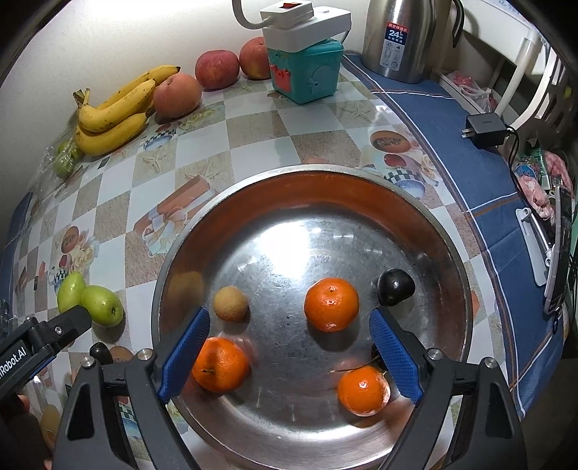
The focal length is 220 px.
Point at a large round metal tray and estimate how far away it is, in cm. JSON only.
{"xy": [289, 227], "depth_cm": 18.3}
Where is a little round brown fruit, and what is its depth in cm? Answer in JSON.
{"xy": [229, 302], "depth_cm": 14.6}
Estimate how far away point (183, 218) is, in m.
0.194
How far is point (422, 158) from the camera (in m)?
0.206
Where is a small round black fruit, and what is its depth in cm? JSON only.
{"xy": [396, 286], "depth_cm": 14.2}
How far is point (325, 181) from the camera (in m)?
0.169
